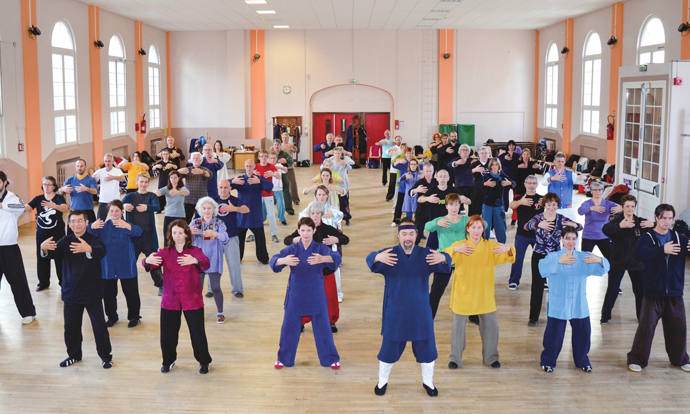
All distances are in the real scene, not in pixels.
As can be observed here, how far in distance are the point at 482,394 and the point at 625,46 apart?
13.0 metres

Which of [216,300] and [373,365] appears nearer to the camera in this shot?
[373,365]

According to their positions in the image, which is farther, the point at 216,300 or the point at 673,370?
the point at 216,300

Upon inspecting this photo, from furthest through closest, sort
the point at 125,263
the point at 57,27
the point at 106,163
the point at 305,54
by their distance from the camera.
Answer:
1. the point at 305,54
2. the point at 57,27
3. the point at 106,163
4. the point at 125,263

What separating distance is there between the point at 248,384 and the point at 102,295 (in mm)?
1697

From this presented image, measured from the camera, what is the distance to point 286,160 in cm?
1359

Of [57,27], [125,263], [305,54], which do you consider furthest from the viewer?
[305,54]

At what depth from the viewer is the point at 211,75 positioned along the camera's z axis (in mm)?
22734

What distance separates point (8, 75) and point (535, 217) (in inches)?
425

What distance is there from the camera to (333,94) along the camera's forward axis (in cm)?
2308

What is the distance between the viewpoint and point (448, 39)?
22.3 metres

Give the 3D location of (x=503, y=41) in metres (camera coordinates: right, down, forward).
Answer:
(5.68, -5.90, 22.52)

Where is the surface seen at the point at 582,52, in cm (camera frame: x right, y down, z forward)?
(697, -453, 1848)

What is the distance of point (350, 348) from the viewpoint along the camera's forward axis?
6.68m

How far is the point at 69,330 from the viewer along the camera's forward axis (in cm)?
607

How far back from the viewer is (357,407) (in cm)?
538

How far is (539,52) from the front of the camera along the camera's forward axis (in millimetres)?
22375

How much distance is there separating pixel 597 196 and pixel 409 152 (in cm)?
482

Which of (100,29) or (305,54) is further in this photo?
(305,54)

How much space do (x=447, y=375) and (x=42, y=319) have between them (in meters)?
4.81

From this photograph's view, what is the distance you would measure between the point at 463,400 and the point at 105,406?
3.08 m

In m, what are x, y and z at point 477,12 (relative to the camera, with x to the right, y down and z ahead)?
(3.72, -5.47, 17.70)

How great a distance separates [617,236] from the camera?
6785 mm
